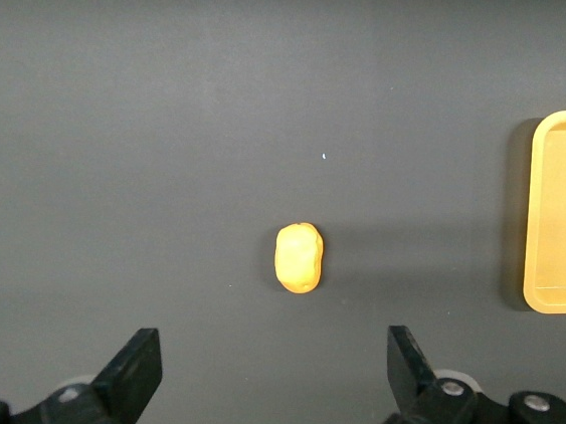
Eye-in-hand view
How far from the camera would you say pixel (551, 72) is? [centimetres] ~47.1 centimetres
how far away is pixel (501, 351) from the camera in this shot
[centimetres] ~54.3 centimetres
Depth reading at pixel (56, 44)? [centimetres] ~50.4 centimetres
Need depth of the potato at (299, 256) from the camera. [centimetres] ~47.6 centimetres
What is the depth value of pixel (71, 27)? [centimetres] ~49.9 centimetres
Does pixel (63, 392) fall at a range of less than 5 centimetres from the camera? no
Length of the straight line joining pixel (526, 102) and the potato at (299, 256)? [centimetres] ~35.0 centimetres
